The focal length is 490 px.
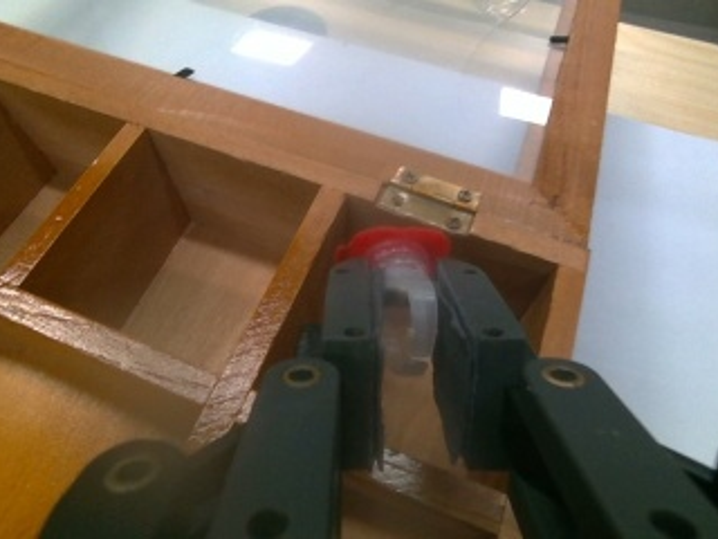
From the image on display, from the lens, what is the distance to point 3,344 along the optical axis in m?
0.16

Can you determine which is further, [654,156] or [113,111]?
[654,156]

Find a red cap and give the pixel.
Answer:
(393,243)

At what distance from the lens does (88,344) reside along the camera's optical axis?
10.9 centimetres

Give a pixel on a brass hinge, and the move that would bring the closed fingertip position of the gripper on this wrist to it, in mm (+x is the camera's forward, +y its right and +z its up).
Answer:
(431, 198), offset (20, 11, 25)

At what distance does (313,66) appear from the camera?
218 mm

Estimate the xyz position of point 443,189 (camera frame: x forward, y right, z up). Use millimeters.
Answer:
(134, 23, 22)

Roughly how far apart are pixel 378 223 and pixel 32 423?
121 mm

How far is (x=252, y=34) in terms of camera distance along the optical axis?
0.746ft

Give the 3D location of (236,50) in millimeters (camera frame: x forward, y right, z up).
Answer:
(225, -57, 101)

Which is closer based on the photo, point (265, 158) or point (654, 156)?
point (265, 158)

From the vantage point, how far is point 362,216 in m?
0.14

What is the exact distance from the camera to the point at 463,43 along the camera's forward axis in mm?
229

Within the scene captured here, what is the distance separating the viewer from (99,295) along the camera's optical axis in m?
0.15

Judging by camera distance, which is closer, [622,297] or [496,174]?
[496,174]

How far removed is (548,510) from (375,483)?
1.44 inches

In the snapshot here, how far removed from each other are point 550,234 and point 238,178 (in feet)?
0.29

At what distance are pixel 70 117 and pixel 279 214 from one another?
0.07 m

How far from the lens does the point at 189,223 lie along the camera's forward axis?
0.588 ft
